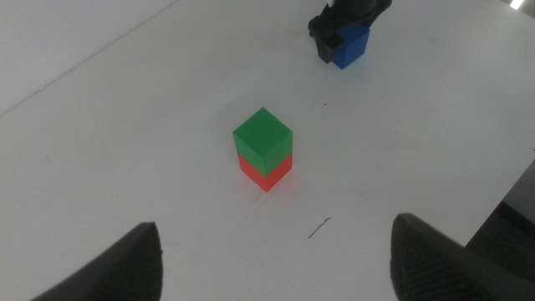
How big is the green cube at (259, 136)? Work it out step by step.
True size: about 6.7 cm
Edge pixels: (245, 122), (283, 160)
Size in pixels = sqrt((283 - 245)^2 + (160 - 122)^2) = 54 px
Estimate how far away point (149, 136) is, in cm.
57.4
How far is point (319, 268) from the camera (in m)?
0.455
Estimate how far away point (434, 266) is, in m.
0.092
